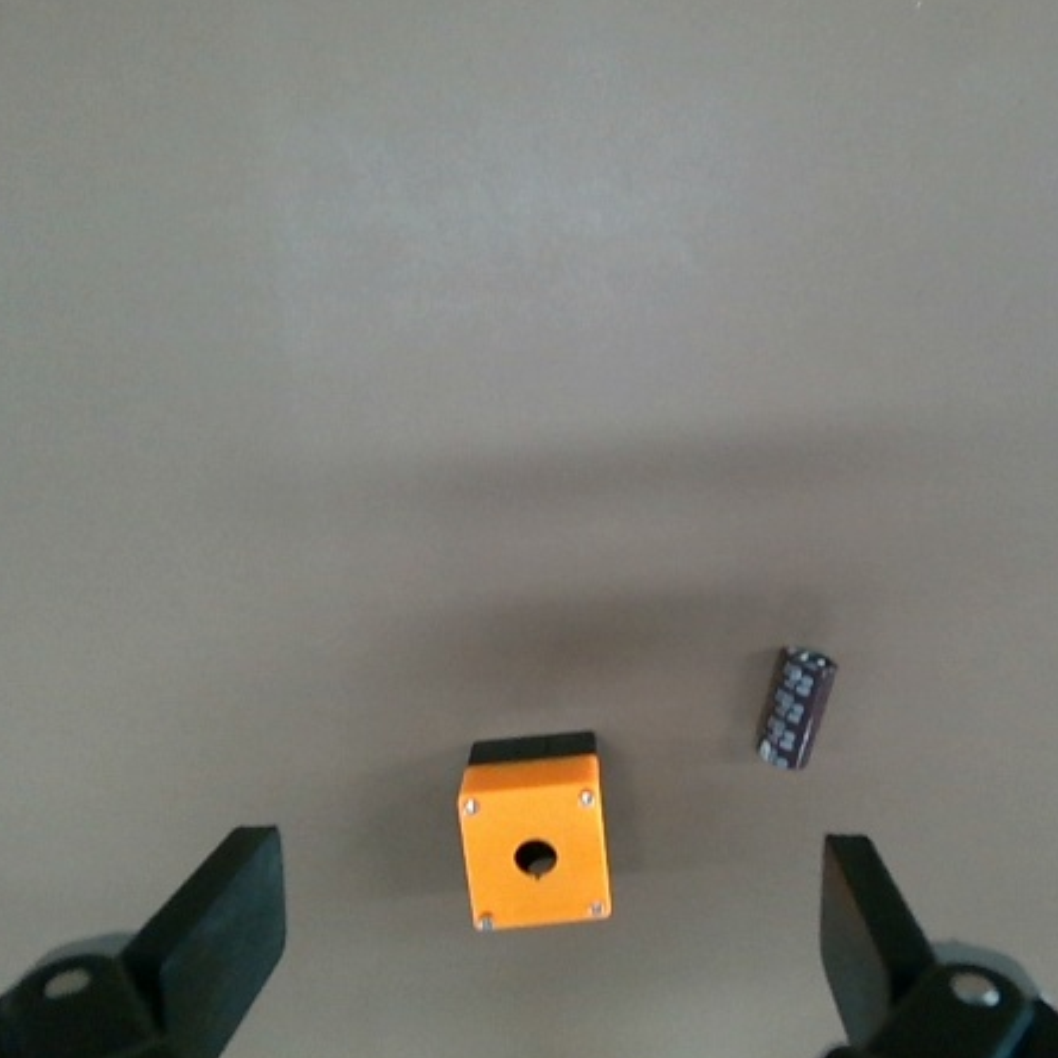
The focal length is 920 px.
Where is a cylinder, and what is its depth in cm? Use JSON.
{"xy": [800, 704], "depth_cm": 50.4}
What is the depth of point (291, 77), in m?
0.439
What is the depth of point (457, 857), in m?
0.538
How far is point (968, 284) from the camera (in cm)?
47.9
